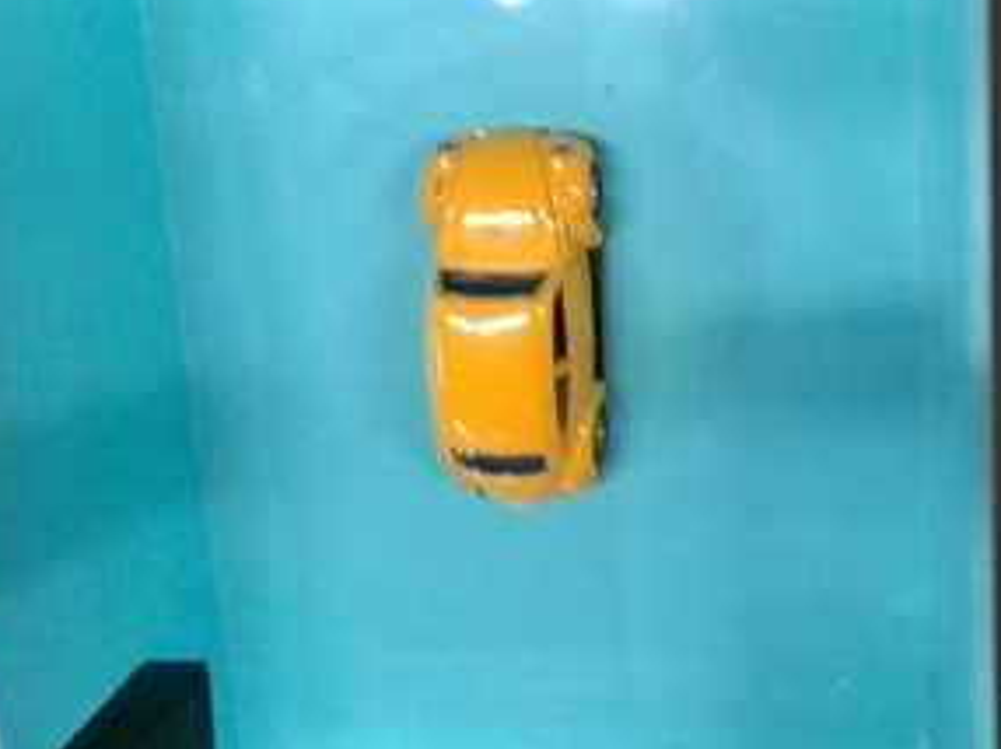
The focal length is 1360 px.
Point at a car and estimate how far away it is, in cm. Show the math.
Location: (516, 309)
Endpoints: (510, 130), (518, 505)
Size in the image = √((518 - 510)² + (505 - 130)²) = 375 px
Actual size ≈ 10.4 cm
Depth = focal length × actual size / size in the image = 1360 × 10.4 / 375 = 37.7 cm
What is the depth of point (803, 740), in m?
0.408
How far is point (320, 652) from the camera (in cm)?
42.3
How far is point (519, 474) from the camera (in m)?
0.369
